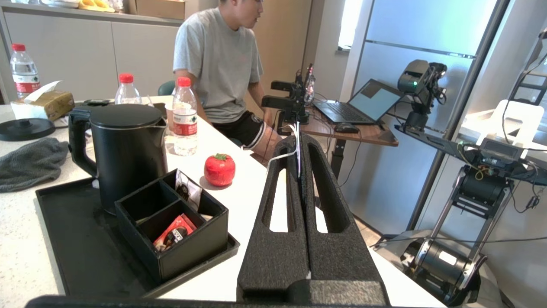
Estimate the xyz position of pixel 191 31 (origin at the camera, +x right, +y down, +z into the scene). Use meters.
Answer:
(-0.344, -0.510, 1.159)

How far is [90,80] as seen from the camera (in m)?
1.958

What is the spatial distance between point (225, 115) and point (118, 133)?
0.951 meters

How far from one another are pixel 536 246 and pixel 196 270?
1442 mm

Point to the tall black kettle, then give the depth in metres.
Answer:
(125, 151), 0.492 metres

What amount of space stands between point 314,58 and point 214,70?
8.094ft

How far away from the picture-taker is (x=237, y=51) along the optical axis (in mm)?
1320

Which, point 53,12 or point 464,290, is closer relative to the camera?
point 464,290

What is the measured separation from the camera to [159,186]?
52.6 centimetres

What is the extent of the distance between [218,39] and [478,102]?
1.303 meters

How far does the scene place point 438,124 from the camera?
4.628 feet

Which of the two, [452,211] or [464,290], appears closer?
[464,290]

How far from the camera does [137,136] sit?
1.602 ft

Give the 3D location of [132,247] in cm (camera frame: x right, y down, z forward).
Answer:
(-23.8, 15.7, 46.8)

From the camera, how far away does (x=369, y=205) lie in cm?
178.7

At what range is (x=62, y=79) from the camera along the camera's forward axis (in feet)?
6.114

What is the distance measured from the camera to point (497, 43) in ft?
4.163

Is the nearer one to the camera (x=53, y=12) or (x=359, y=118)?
(x=359, y=118)
